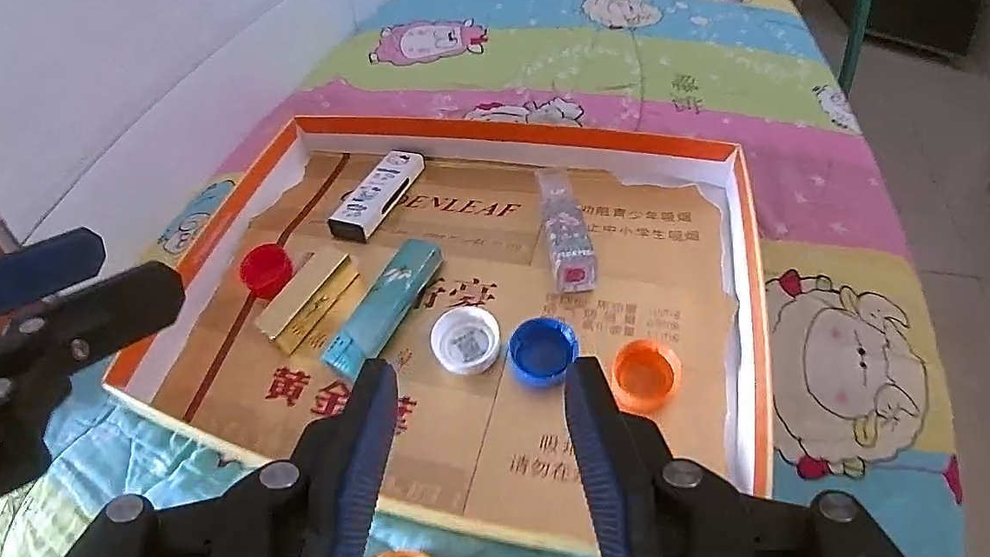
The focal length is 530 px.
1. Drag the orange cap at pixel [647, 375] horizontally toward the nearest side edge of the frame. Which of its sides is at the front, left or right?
right
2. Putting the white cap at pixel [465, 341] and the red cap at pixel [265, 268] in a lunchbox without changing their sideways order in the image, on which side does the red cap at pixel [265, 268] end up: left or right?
left
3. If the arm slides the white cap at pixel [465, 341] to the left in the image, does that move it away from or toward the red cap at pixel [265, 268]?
toward
